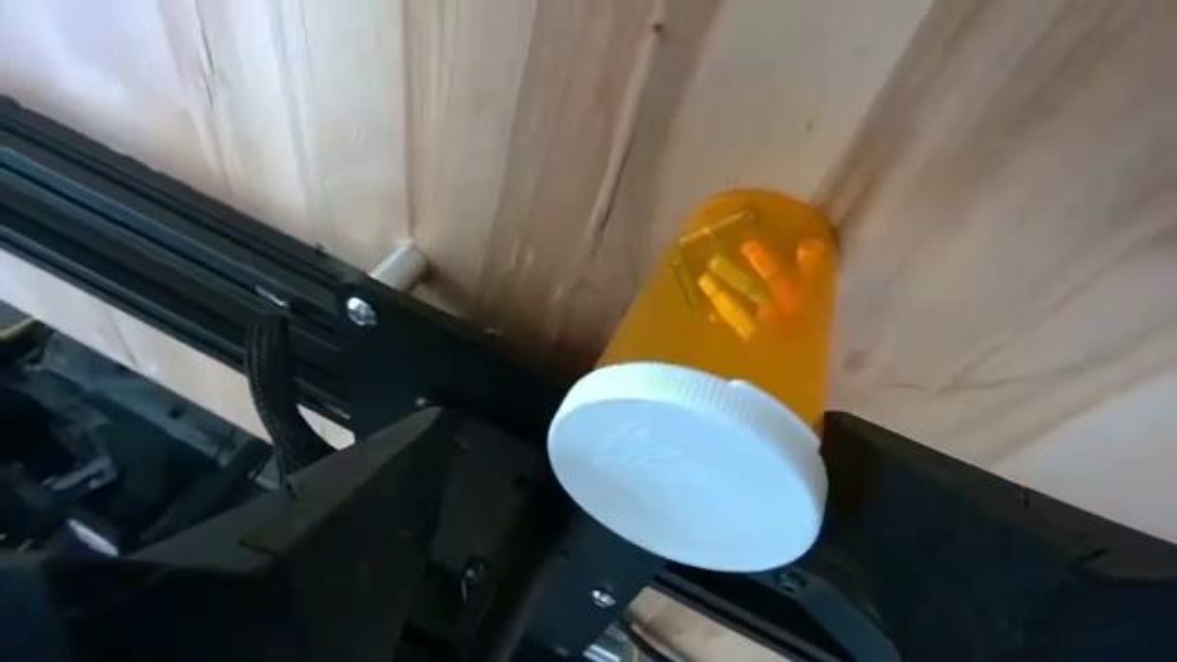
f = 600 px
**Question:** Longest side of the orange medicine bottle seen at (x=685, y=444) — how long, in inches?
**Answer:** 3 inches

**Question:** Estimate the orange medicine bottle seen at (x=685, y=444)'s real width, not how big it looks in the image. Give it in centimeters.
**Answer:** 4 centimeters

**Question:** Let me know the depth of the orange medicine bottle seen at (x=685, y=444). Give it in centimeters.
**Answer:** 9 centimeters

